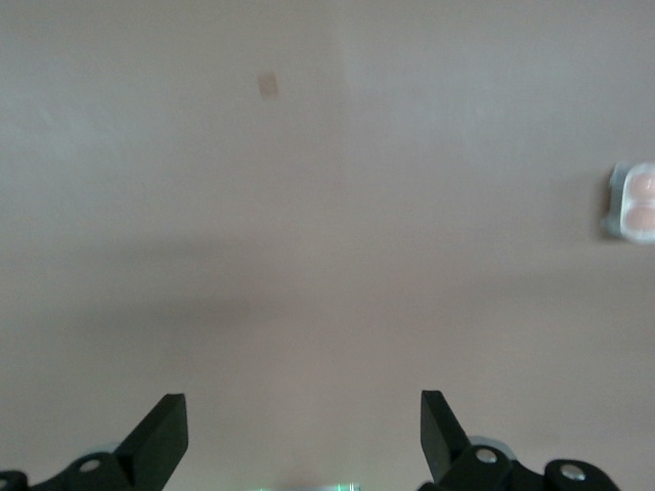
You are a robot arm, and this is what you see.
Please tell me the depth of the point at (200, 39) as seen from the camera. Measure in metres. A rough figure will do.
It's about 0.50 metres away.
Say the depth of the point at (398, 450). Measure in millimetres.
It's roughly 650 millimetres from the lens.
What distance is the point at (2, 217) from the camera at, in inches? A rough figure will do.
About 21 inches from the camera.
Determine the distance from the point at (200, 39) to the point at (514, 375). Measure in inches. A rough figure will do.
Roughly 26 inches in a straight line.
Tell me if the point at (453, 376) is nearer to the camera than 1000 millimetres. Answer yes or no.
yes
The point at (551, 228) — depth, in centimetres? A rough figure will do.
Depth: 58 centimetres.
